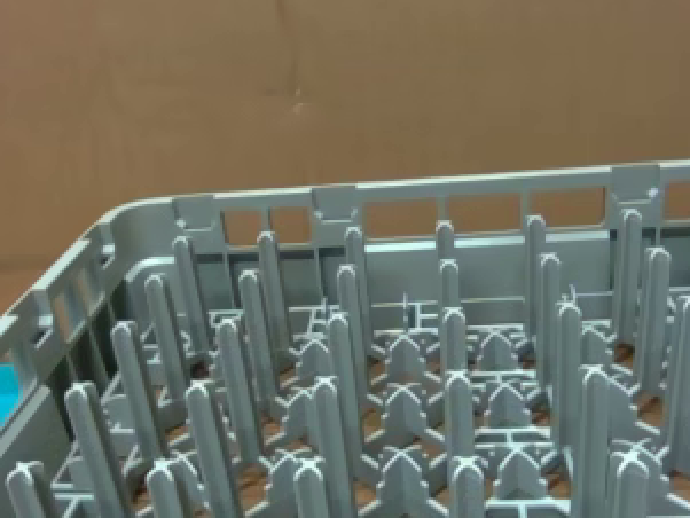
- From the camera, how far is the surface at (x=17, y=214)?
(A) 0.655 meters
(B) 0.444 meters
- A
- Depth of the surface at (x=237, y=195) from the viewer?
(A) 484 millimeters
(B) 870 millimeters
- A
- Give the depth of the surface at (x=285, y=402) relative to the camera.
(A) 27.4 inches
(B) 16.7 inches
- B
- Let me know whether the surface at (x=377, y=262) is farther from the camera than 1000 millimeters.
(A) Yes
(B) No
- B
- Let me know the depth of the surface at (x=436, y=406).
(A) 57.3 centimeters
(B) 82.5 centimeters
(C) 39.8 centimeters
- C
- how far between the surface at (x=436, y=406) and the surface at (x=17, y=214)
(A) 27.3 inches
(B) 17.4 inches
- B
